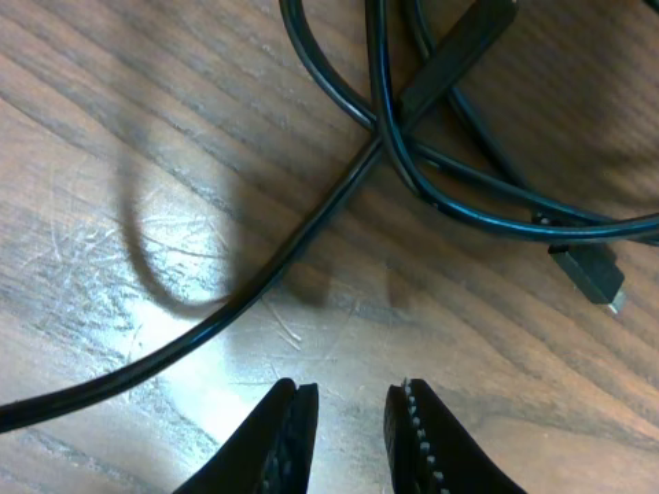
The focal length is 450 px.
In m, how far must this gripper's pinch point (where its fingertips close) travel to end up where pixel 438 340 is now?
0.04

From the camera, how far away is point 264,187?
11.1 cm

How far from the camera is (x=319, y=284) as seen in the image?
117 millimetres

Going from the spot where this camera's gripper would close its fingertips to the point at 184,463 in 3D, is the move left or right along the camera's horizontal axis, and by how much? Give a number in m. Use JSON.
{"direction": "left", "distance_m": 0.045}

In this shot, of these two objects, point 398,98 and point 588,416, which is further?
point 588,416

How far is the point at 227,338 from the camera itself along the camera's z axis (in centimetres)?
11.9

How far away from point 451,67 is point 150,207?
7.7 cm

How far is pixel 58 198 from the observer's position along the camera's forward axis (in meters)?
0.11

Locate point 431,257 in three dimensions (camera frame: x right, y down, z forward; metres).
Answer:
(0.027, 0.003, 0.117)

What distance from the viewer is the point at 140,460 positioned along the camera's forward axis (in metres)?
0.13

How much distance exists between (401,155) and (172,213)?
5.7 cm

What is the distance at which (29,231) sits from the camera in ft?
0.36

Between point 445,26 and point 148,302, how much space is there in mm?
100

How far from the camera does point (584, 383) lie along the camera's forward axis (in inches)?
5.11

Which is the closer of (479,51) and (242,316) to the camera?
(479,51)

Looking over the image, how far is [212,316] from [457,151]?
0.246ft

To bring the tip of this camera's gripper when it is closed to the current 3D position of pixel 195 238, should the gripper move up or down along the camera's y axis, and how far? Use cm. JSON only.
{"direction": "up", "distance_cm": 3.6}

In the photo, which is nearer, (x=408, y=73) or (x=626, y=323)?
(x=408, y=73)

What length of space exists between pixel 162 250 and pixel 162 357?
0.03m

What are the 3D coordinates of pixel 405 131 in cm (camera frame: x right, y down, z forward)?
(1.8, -2.7, 10.5)

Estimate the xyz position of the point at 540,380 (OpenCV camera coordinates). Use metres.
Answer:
(0.062, 0.040, 0.129)

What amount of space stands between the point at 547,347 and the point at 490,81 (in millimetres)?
76

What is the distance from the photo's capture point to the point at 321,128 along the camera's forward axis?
0.11m

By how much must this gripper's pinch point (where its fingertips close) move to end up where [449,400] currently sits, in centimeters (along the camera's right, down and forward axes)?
(3.1, 1.1, 3.3)

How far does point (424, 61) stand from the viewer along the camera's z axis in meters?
0.10
